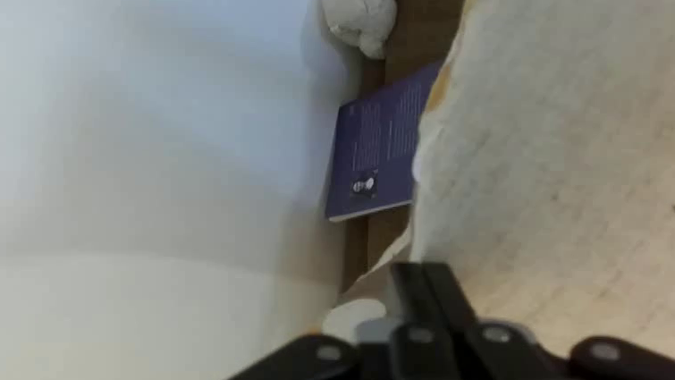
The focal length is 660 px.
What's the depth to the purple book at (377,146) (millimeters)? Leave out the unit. 762
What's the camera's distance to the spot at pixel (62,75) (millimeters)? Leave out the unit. 619
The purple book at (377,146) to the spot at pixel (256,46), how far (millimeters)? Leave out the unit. 181
